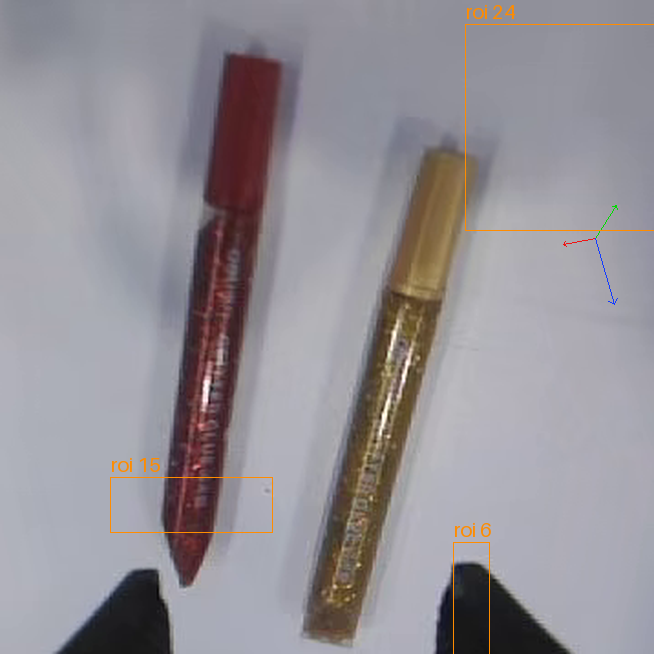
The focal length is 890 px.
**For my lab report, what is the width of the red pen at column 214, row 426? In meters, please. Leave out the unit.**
0.013

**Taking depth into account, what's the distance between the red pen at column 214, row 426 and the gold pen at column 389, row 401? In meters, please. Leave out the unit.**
0.044

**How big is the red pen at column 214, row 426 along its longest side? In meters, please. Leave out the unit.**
0.126

